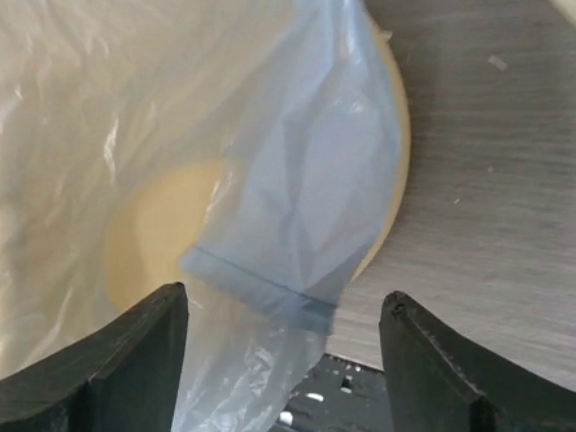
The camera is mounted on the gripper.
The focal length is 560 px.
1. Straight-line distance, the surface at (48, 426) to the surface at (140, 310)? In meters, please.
Between the surface at (48, 426) and the surface at (140, 310), the distance is 0.059 m.
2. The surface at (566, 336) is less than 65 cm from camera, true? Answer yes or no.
yes
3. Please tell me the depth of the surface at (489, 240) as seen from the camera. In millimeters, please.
Relative to the camera, the surface at (489, 240) sits at a depth of 286 mm.
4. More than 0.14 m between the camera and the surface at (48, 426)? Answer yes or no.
no
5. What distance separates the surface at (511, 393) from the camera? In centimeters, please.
In this image, the depth of the surface at (511, 393) is roughly 7.7 cm.
